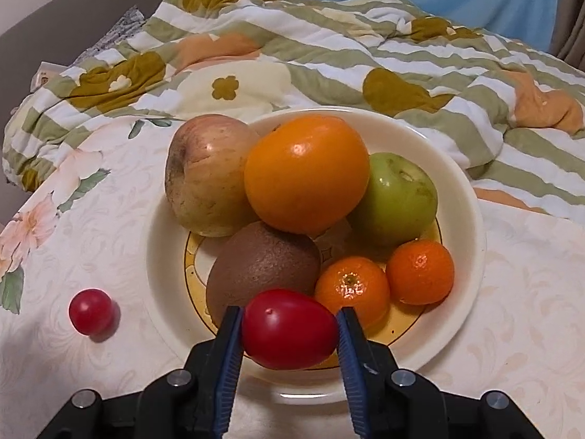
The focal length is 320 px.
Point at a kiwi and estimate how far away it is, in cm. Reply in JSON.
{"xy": [262, 258], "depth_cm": 14.6}
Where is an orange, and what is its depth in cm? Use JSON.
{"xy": [306, 172], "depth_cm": 12.5}
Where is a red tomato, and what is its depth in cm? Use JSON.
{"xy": [288, 331], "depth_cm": 10.1}
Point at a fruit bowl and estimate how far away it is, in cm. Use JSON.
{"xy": [181, 258], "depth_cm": 19.8}
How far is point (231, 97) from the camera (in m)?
0.633
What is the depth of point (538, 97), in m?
0.488
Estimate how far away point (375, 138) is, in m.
0.217
